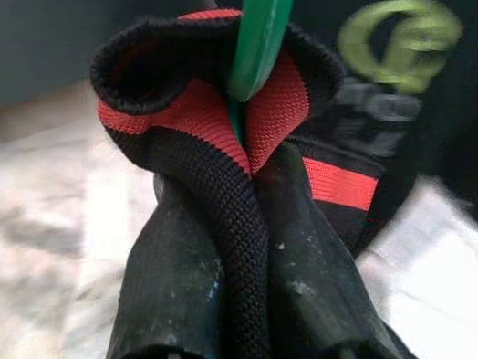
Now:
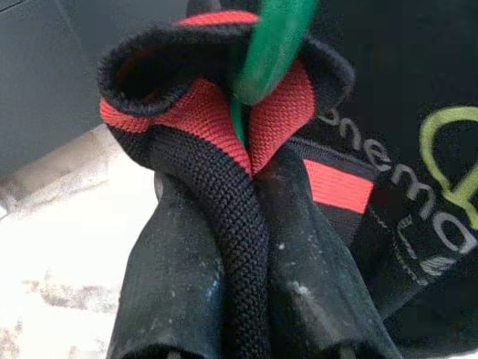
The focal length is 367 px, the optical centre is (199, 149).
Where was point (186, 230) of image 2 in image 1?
on the gripper
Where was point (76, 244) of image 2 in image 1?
[47, 186]
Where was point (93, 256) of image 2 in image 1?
[61, 198]
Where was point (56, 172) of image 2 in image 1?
[41, 123]
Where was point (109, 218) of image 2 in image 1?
[83, 168]
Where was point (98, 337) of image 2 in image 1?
[53, 267]
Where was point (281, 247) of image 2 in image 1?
on the gripper
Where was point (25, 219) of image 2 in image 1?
[3, 159]
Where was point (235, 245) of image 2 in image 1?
on the gripper
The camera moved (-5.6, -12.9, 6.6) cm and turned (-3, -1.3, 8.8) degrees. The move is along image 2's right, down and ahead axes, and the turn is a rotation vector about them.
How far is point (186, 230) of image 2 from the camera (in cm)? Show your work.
In image 1: it moves with the camera, so can't triangulate
Depth by eye ≈ 6.1 cm
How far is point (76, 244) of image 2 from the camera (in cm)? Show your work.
In image 1: (47, 186)
Lens distortion: small
Corrected for the turn = (47, 186) rotated by (3, 1.3, -8.8) degrees = (63, 188)
Disparity in y = 188 − 244 = -56 px
Pixels from centre = 188 − 149 = 39 px
Depth = (focal length × move down − pixels from centre × move ahead) ÷ disparity = (367 × (-12.9) − 39 × 6.6) ÷ (-56) = (-4734.3 − 257.4) ÷ (-56) = -4991.7 ÷ (-56) = 89.1 cm
